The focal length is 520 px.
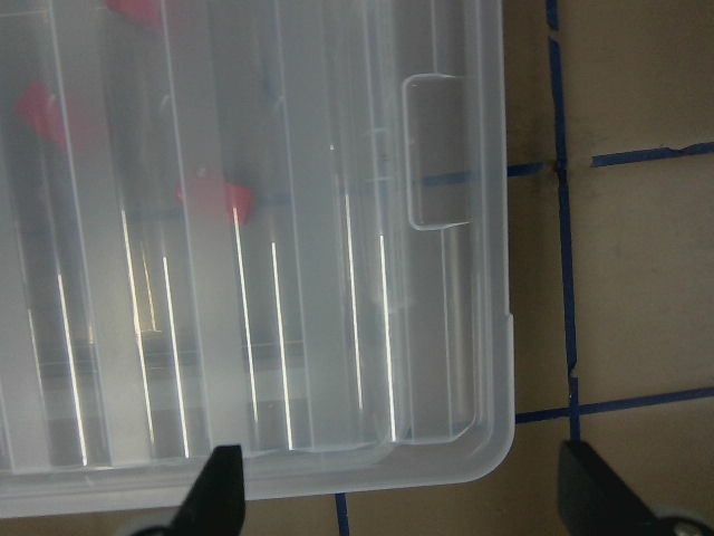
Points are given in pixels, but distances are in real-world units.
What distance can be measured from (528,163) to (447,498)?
13.30 inches

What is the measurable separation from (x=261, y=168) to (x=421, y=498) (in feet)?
1.174

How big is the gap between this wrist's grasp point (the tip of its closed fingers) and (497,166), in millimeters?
202

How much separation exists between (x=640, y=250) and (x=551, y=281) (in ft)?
0.297

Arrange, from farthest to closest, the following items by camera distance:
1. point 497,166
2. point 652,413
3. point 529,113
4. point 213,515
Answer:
1. point 652,413
2. point 529,113
3. point 497,166
4. point 213,515

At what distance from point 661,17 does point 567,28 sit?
8.7 cm

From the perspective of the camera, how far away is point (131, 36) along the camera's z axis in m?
0.383

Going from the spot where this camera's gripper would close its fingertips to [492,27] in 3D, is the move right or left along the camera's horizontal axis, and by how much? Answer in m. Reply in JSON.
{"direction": "right", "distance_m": 0.064}

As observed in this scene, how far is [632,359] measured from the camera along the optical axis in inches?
19.93

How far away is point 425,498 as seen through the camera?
51.7cm

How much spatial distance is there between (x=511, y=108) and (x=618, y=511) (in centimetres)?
41.5

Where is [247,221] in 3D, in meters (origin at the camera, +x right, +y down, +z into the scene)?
(-0.092, -0.034, 0.409)

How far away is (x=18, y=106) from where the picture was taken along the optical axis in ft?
1.305

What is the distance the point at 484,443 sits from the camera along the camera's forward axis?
1.072 feet

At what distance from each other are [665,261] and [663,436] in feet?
0.584

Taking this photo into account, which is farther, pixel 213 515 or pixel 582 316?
pixel 582 316

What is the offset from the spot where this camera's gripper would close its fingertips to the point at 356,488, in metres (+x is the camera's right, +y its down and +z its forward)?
(-0.015, 0.081, 0.165)

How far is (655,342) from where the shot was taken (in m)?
0.505

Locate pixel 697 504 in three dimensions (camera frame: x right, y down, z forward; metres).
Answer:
(0.347, 0.249, 0.531)

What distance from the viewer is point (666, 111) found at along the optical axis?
475 mm

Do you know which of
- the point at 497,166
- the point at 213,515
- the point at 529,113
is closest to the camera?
the point at 213,515

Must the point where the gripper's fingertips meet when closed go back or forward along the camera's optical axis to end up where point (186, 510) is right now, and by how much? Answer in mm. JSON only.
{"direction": "back", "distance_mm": 48}

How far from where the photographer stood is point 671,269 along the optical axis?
49.6cm

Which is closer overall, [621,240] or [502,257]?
[502,257]

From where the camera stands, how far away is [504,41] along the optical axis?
0.460 meters

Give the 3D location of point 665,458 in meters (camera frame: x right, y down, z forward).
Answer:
(0.307, 0.197, 0.522)

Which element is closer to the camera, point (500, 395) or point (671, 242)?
point (500, 395)
